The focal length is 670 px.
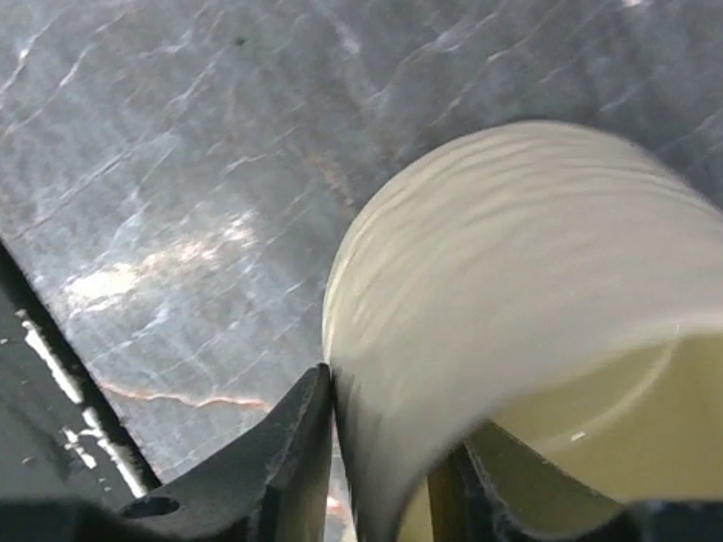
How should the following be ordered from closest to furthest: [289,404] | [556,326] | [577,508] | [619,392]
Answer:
[577,508], [556,326], [289,404], [619,392]

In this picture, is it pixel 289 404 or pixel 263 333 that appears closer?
pixel 289 404

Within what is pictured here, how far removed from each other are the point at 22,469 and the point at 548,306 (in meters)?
0.17

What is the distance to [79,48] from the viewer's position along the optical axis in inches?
5.87

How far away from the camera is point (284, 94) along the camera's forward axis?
0.15m

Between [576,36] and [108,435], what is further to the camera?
[108,435]

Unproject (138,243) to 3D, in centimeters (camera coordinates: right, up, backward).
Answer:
(-5.5, 0.7, -16.8)

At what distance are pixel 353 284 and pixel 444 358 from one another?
46 millimetres

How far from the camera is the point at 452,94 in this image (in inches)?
6.18

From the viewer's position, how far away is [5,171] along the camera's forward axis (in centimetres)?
15.9

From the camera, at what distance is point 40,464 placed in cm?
19.2

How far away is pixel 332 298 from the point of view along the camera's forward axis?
0.16m

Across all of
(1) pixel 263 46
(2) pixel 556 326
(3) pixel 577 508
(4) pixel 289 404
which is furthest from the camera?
(1) pixel 263 46

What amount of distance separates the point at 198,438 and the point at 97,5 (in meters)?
0.12

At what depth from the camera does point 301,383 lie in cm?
13.1

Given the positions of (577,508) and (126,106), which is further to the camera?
(126,106)

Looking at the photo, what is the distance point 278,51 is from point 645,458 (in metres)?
0.13

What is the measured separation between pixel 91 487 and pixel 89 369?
4.1cm

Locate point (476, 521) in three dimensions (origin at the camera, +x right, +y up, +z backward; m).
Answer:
(0.014, -0.030, -0.079)

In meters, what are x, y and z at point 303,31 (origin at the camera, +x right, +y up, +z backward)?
(-0.013, 0.053, -0.150)

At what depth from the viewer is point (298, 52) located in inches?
5.97

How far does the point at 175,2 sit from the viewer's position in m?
0.15

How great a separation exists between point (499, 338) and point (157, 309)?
0.11 metres
